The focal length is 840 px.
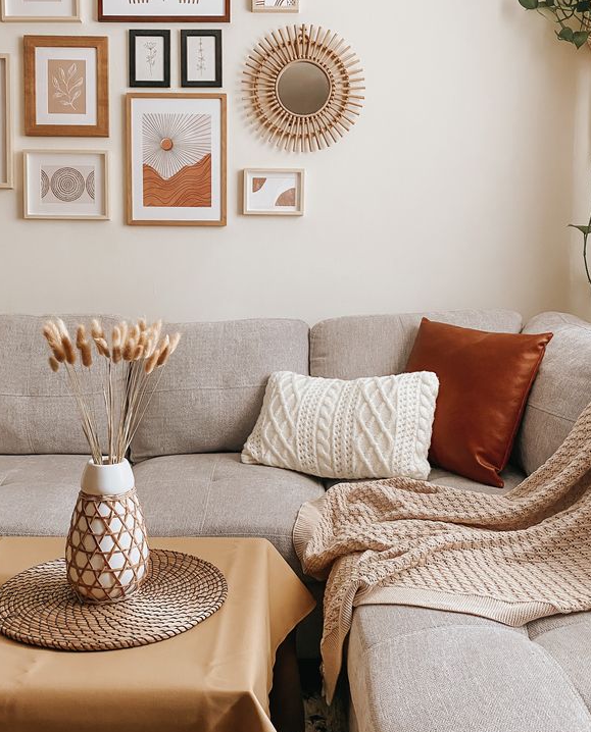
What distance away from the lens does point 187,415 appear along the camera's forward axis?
101 inches

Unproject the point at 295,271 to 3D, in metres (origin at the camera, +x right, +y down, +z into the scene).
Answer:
(0.00, -0.33, 2.95)

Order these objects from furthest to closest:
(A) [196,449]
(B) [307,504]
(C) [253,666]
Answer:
1. (A) [196,449]
2. (B) [307,504]
3. (C) [253,666]

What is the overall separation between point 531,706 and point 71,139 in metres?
2.35

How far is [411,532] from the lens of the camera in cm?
185

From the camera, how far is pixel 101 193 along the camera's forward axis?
2877mm

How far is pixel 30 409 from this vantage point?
2552mm

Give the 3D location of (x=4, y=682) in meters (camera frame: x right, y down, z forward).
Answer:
(-0.39, 0.42, 1.14)

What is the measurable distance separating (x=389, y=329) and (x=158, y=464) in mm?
832

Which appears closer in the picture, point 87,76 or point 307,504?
point 307,504

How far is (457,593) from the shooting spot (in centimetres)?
159

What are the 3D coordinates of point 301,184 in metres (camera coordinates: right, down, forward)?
(0.02, -0.63, 2.88)

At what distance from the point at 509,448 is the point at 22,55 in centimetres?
205

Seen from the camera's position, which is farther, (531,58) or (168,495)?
(531,58)

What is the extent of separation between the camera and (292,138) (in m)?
2.86

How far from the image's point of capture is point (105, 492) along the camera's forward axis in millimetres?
1321

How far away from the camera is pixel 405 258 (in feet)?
9.69

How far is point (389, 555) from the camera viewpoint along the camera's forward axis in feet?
5.73

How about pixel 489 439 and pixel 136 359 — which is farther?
pixel 489 439

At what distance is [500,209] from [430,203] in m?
0.25

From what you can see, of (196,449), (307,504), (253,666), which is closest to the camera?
(253,666)

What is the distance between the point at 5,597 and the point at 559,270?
2.25 metres
